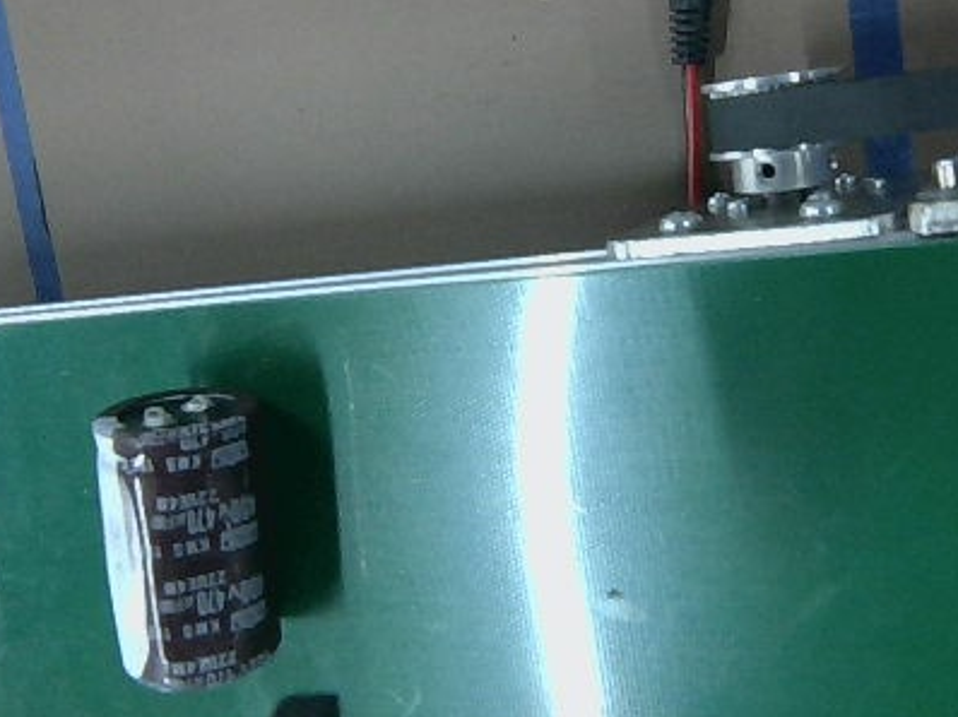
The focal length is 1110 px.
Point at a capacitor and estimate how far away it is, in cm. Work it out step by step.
Location: (196, 624)
Edge pixels: (172, 394), (201, 686)
Size in the image = √((201 − 172)² + (686 − 394)²) = 293 px
Actual size ≈ 5.7 cm
Depth = focal length × actual size ÷ size in the image = 1110 × 5.7 ÷ 293 = 21.6 cm
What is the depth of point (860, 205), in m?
0.191
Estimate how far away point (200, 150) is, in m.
0.299
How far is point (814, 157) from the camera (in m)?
0.205
